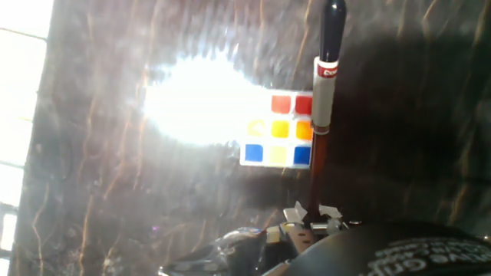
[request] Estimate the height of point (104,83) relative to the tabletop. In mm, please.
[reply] 0 millimeters
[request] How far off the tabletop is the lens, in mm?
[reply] 309 millimeters
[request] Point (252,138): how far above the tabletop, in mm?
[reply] 57 millimeters
